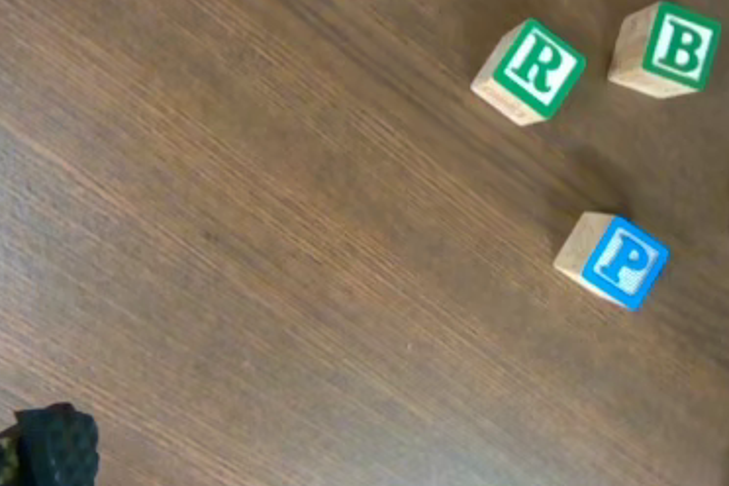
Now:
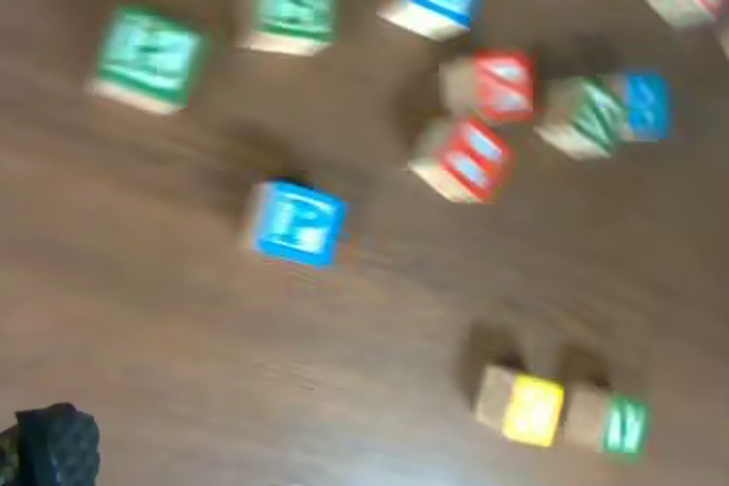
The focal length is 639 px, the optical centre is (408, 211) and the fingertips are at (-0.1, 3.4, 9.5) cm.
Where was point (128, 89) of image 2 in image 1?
[509, 94]
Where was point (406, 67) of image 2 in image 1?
out of view
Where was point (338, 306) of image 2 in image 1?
[622, 353]
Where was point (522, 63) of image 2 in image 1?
out of view
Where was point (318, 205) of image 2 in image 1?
[644, 247]
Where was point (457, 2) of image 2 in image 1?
out of view
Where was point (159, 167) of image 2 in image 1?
[506, 173]
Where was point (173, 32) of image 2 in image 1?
[564, 52]
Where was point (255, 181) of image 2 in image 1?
[585, 209]
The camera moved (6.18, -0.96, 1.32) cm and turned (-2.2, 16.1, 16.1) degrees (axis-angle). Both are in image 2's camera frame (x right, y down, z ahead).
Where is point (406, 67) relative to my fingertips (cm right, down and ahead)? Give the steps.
Same point in image 1: out of view, so can't triangulate
Depth ≈ 32.3 cm
Right of the camera = (x - centre x) × depth / focal length = (406 - 408) × 32.3 / 639 = -0.1 cm
Down from the camera = (y - centre y) × depth / focal length = (67 - 211) × 32.3 / 639 = -7.3 cm
From the fingertips = (right, down, depth) - fingertips = (-0.1, -7.3, 32.3) - (-0.1, 3.4, 9.5) = (0.0, -10.7, 22.8) cm
Between the fingers? no
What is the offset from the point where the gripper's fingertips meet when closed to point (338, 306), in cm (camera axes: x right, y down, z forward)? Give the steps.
Same point in image 1: (622, 353)
Lens distortion: small
Without the rotation = (622, 353) rotated by (2.2, -16.1, -16.1) degrees = (462, 284)
Parallax in x = 462 - 338 = 124 px
Pixels from centre = 462 - 408 = 54 px
Depth = (focal length × move right - pixels from centre × move ahead) / parallax = (639 × 6.18 - 54 × 1.32) / 124 = (3949.02 - 71.28) / 124 = 3877.74 / 124 = 31.3 cm
Right of the camera = (x - centre x) × depth / focal length = (338 - 408) × 31.3 / 639 = -3.4 cm
Down from the camera = (y - centre y) × depth / focal length = (306 - 211) × 31.3 / 639 = 4.7 cm
From the fingertips = (right, down, depth) - fingertips = (-3.4, 4.7, 31.3) - (-0.1, 3.4, 9.5) = (-3.3, 1.3, 21.8) cm
Between the fingers? no
